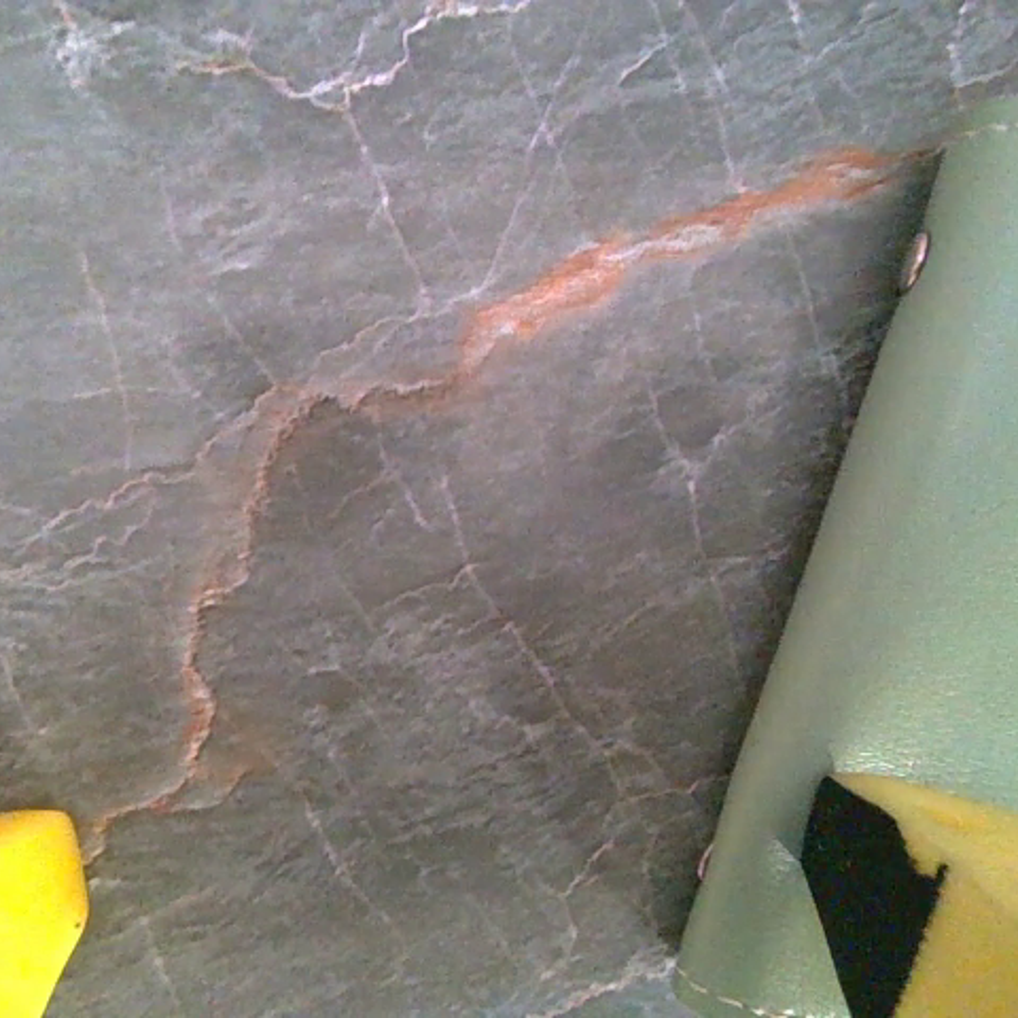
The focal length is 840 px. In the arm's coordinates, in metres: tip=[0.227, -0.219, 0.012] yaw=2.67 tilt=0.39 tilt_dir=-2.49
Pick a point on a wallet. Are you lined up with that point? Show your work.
Wallet: pixel (929, 743)
Where the gripper would land: (431, 803)
Gap right in the picture ≈ 0.053 m
Gap up in the picture ≈ 0.008 m
Picture right, in the arm's axes = (cos(yaw), sin(yaw)) = (cos(2.67), sin(2.67)) = (-0.891, 0.454)
Picture up, in the arm's axes = (-sin(yaw), cos(yaw)) = (-0.454, -0.891)
Move = gap right × picture right + gap up × picture up = 0.053 × (-0.891, 0.454) + 0.008 × (-0.454, -0.891) = (-0.051, 0.017) m
New position = tip + move = (0.227, -0.219) + (-0.051, 0.017) = (0.176, -0.202) m
Length of the move = √((-0.051)² + 0.017²) = 0.054 m
Lined up (within 0.02 m)? 0.054 ≥ 0.02, so no
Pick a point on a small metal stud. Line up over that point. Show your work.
Small metal stud: pixel (915, 259)
Where the gripper would land: (431, 803)
Gap right in the picture ≈ 0.052 m
Gap up in the picture ≈ 0.060 m
Picture right, in the arm's axes = (cos(yaw), sin(yaw)) = (cos(2.67), sin(2.67)) = (-0.891, 0.454)
Picture up, in the arm's axes = (-sin(yaw), cos(yaw)) = (-0.454, -0.891)
Move = gap right × picture right + gap up × picture up = 0.052 × (-0.891, 0.454) + 0.060 × (-0.454, -0.891) = (-0.074, -0.030) m
New position = tip + move = (0.227, -0.219) + (-0.074, -0.030) = (0.153, -0.249) m
Length of the move = √((-0.074)² + (-0.030)²) = 0.080 m
Lined up already (within 0.02 m)? 0.080 ≥ 0.02, so no
